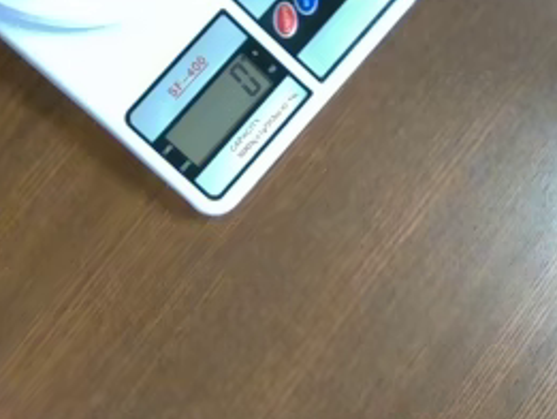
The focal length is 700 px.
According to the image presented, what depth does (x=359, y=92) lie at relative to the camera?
0.340m

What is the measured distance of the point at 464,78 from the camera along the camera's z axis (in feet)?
1.141

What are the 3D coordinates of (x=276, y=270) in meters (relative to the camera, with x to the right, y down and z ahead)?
(-0.002, 0.028, 0.322)

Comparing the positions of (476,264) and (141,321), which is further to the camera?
(476,264)

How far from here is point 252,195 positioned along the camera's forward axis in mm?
326

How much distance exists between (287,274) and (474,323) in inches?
3.61

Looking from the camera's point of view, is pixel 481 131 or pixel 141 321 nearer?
pixel 141 321

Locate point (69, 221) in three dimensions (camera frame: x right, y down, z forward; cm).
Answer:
(-9.7, 0.5, 31.3)

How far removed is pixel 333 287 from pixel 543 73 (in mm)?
148

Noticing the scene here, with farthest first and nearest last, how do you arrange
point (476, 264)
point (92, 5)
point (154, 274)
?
point (476, 264) → point (154, 274) → point (92, 5)

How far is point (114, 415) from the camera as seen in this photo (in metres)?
0.303

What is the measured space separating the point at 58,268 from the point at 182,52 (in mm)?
112

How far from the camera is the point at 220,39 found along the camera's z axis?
0.313 meters

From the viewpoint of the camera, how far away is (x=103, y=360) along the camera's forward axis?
1.004 feet

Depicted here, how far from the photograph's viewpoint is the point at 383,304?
326 millimetres

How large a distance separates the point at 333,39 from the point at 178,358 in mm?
161

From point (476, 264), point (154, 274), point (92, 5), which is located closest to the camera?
point (92, 5)

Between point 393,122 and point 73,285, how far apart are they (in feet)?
0.554

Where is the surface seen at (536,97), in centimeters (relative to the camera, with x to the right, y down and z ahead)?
(12.5, -5.4, 35.1)

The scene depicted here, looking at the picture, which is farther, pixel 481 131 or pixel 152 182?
pixel 481 131

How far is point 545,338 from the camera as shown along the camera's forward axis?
334 mm

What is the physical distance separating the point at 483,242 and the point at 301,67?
11.9 cm

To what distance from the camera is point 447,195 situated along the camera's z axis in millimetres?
338
